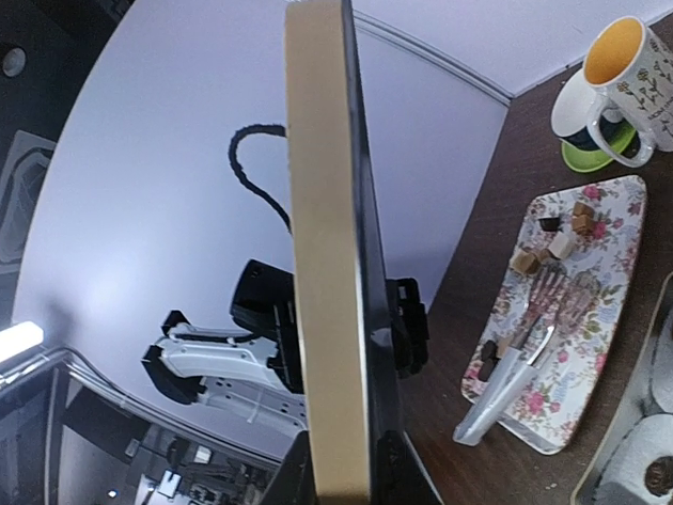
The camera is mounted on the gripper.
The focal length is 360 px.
How much extra depth does the floral tray at pixel (609,308) have over the surface at (613,398) in inches? Use a full sentence. Seen from the camera, the floral tray at pixel (609,308) lies further off than the surface at (613,398) by about 1.8 in.
I need to know which is nearer the camera, the surface at (107,35) or the surface at (551,233). Use a full sentence. In the comparison between the surface at (107,35) and the surface at (551,233), the closer to the camera is the surface at (551,233).
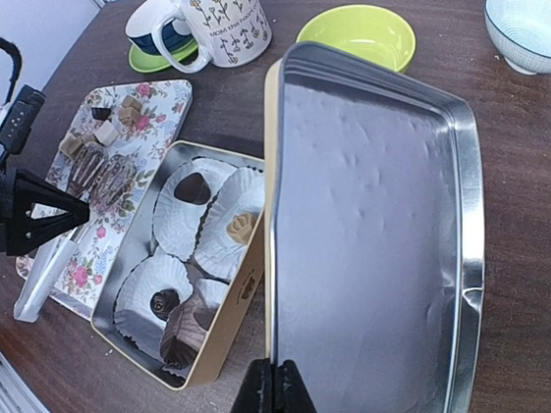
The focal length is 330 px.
How much extra depth does the surface at (446,75) have over the surface at (344,146) in inches? Use a full sentence. Seen from the camera, the surface at (446,75) lies further off than the surface at (344,146) by about 7.3 in.
I need to know which is nearer the camera, the surface at (163,287) or the tin lid at pixel (371,217). Use a full sentence. In the comparison between the surface at (163,287) and the tin lid at pixel (371,217), the closer to the camera is the tin lid at pixel (371,217).
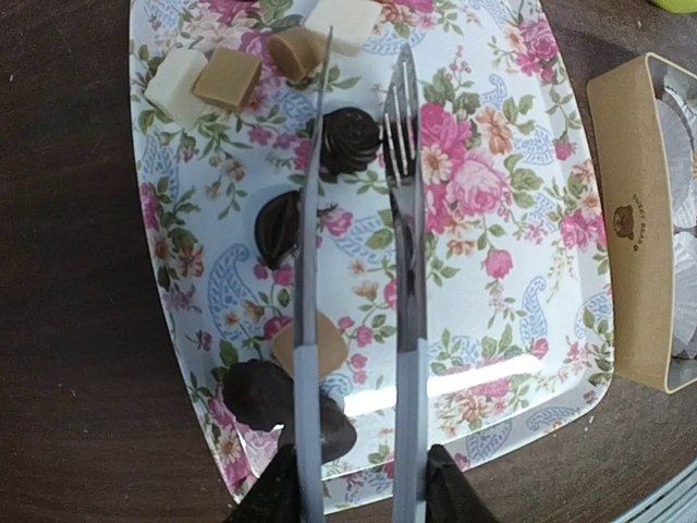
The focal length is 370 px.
I need to know which is nearer the camera, the surface at (627,195) or the surface at (78,226). Use a full sentence. In the comparison between the surface at (627,195) and the surface at (78,226), the closer to the camera is the surface at (78,226).
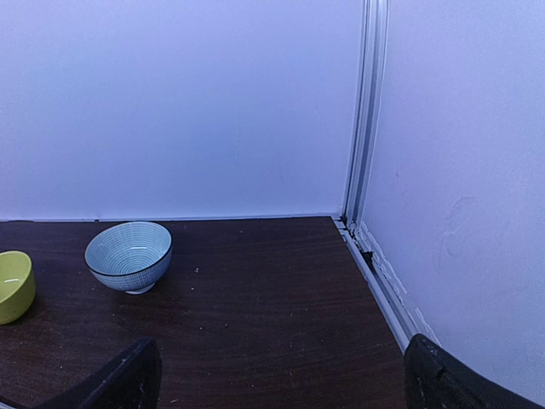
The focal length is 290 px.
I need to know which is nearer the camera, the surface at (350,285) or the surface at (222,192). Use a full sentence. In the comparison between the surface at (350,285) and the surface at (222,192), the closer to the camera is the surface at (350,285).
